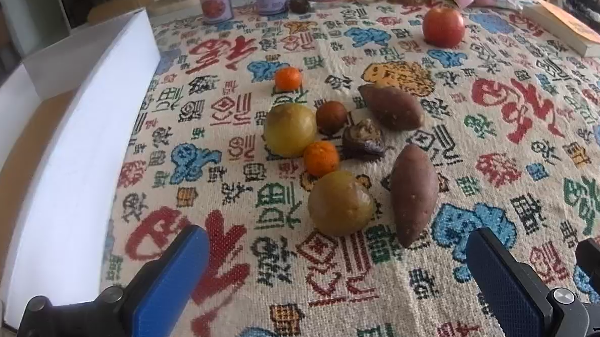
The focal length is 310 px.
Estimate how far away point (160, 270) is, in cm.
7.7
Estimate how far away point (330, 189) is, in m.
0.218
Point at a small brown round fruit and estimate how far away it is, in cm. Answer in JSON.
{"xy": [332, 116], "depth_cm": 30.7}
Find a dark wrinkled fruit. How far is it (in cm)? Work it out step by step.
Position in the image: (363, 141)
Edges: (342, 139), (383, 139)
Apparent span = 383 − 342 = 41 px
Physical span ≈ 3.8 cm
Distance = focal length × physical span / apparent span = 310 × 3.8 / 41 = 28.7 cm
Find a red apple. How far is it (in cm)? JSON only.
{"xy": [444, 27], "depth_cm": 42.2}
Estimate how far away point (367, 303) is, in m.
0.194
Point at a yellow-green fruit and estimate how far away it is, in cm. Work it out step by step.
Position in the image: (290, 127)
Edges: (290, 103), (290, 157)
Apparent span = 157 − 103 = 54 px
Physical span ≈ 4.9 cm
Distance = focal length × physical span / apparent span = 310 × 4.9 / 54 = 28.1 cm
